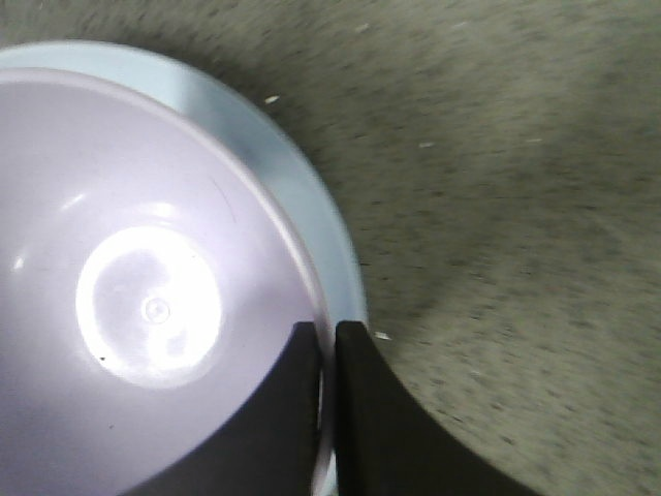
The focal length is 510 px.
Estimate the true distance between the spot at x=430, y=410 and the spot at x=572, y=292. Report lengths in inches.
About 3.1 in, straight-line.
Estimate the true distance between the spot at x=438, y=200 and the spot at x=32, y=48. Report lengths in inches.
About 6.8 in, straight-line.
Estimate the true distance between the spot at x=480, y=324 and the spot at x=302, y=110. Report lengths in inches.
About 4.8 in, straight-line.
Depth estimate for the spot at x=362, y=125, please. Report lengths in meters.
Depth: 0.223 m.
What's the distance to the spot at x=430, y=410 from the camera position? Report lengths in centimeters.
It's 22.1 cm away.
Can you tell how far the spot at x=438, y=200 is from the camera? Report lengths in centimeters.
It's about 22.3 cm away.
